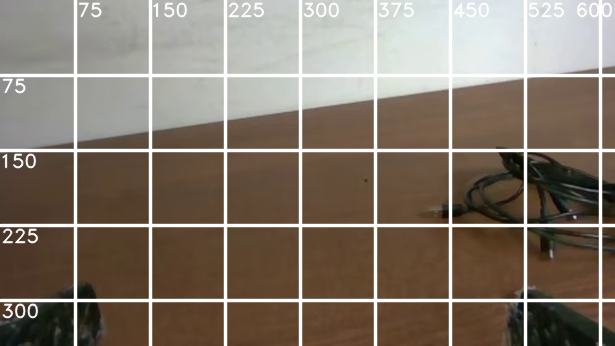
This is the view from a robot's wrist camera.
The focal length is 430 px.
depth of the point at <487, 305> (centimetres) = 30.1
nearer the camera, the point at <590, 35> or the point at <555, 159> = point at <555, 159>
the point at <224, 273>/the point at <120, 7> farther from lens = point at <120, 7>
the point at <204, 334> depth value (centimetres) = 30.6
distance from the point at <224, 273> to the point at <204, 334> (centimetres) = 5.9
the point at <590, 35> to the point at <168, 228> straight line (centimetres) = 64.4
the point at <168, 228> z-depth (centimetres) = 41.5
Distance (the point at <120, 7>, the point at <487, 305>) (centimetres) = 52.1
